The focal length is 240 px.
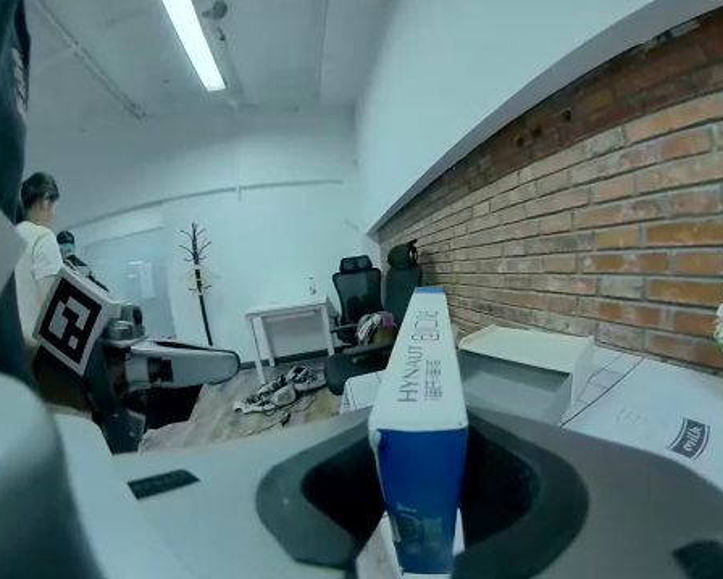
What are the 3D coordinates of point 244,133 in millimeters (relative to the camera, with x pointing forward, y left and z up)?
(2824, 1596, 1981)

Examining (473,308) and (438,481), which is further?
(473,308)

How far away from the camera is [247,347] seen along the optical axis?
288.3 centimetres

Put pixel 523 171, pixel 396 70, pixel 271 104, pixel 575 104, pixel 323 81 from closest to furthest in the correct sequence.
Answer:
pixel 575 104
pixel 523 171
pixel 396 70
pixel 323 81
pixel 271 104

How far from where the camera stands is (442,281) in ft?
4.293

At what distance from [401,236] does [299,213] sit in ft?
4.920

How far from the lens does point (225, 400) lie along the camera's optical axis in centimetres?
216.1

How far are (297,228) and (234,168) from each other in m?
1.146

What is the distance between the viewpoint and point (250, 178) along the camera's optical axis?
2859 mm

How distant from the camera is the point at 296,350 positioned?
3.018 metres

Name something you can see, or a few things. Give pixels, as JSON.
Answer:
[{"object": "dark tag", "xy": [686, 439]}]

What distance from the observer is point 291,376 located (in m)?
2.186

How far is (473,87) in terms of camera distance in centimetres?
58.2

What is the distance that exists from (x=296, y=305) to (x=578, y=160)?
233.6 centimetres

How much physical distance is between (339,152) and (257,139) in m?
1.083

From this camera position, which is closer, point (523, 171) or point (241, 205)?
point (523, 171)

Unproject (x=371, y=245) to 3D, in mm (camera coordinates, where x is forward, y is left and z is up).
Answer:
(2972, -120, 534)

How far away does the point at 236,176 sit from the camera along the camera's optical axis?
2.841 meters
